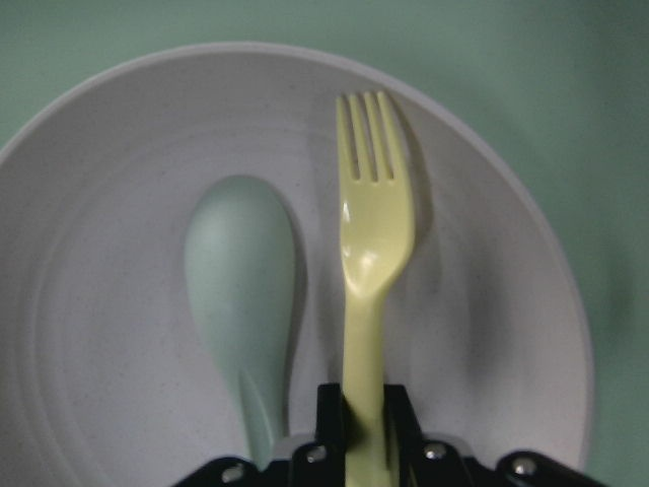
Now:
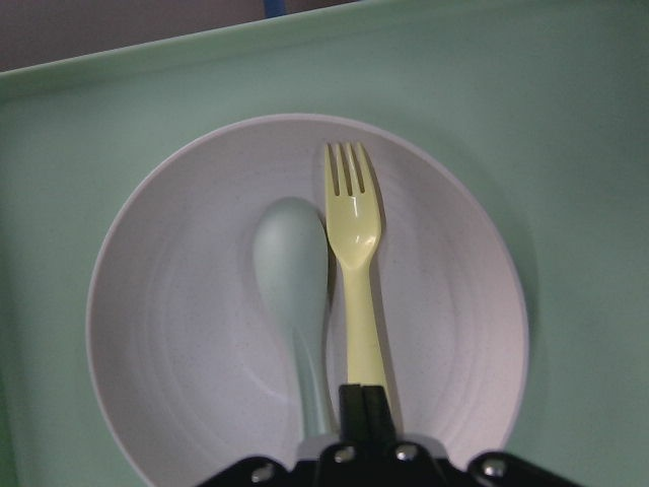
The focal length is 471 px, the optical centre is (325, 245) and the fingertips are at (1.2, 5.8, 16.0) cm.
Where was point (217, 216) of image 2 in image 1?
[133, 200]
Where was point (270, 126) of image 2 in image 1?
[208, 61]
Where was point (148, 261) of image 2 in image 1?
[32, 261]
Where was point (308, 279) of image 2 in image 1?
[263, 300]
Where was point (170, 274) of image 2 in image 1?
[67, 281]
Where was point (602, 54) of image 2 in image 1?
out of view
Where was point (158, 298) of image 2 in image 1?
[50, 314]
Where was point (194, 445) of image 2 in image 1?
out of view
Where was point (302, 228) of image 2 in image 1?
[256, 225]
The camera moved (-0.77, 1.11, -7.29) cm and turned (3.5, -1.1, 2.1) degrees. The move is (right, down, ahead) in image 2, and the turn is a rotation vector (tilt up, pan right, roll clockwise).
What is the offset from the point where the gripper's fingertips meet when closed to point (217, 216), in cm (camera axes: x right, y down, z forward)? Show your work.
In image 1: (133, 200)
Lens distortion: small
With the camera's turn undone = (133, 200) rotated by (-3.5, 1.1, -2.1) degrees = (143, 236)
Shift in x = 143 − 217 = -74 px
Pixels from centre = 143 − 325 = -182 px
Depth = (focal length × move right − pixels from centre × move ahead) ÷ shift = (471 × (-0.77) − (-182) × (-7.29)) ÷ (-74) = (-362.67 − 1326.78) ÷ (-74) = -1689.45 ÷ (-74) = 22.8 cm
Right of the camera = (x − centre x) × depth ÷ focal length = (217 − 325) × 22.8 ÷ 471 = -5.2 cm
Down from the camera = (y − centre y) × depth ÷ focal length = (216 − 245) × 22.8 ÷ 471 = -1.4 cm
Offset = (right, down, depth) − fingertips = (-5.2, -1.4, 22.8) − (1.2, 5.8, 16.0) = (-6.4, -7.2, 6.8) cm
Would closing now pinch that exact spot? no
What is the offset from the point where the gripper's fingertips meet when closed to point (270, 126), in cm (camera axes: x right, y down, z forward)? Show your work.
In image 1: (208, 61)
Lens distortion: small
With the camera's turn undone = (208, 61) rotated by (-3.5, 1.1, -2.1) degrees = (214, 98)
Shift in x = 214 − 270 = -56 px
Pixels from centre = 214 − 325 = -111 px
Depth = (focal length × move right − pixels from centre × move ahead) ÷ shift = (471 × (-0.77) − (-111) × (-7.29)) ÷ (-56) = (-362.67 − 809.19) ÷ (-56) = -1171.86 ÷ (-56) = 20.9 cm
Right of the camera = (x − centre x) × depth ÷ focal length = (270 − 325) × 20.9 ÷ 471 = -2.4 cm
Down from the camera = (y − centre y) × depth ÷ focal length = (126 − 245) × 20.9 ÷ 471 = -5.3 cm
Offset = (right, down, depth) − fingertips = (-2.4, -5.3, 20.9) − (1.2, 5.8, 16.0) = (-3.6, -11.1, 4.9) cm
Would closing now pinch that exact spot? no
